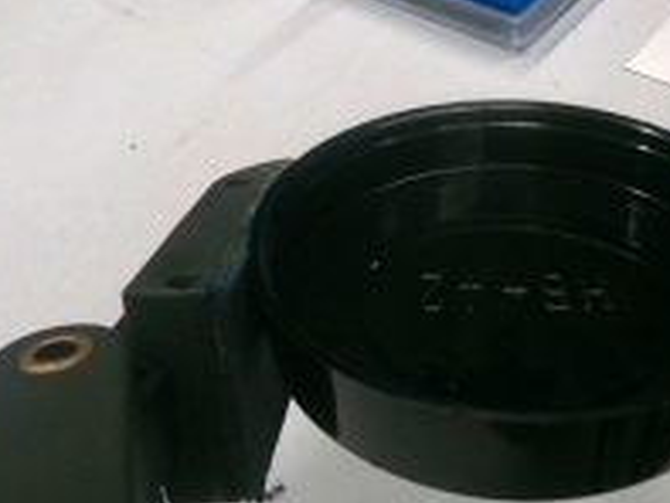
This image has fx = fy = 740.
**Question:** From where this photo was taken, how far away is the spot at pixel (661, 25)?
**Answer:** 227 millimeters

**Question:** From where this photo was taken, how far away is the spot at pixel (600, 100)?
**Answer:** 215 millimeters

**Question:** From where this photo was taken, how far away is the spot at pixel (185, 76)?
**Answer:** 277 millimeters

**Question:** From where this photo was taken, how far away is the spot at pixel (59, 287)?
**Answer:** 229 millimeters

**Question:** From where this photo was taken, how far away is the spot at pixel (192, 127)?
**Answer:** 258 millimeters

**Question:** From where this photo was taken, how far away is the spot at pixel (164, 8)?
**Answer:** 308 millimeters

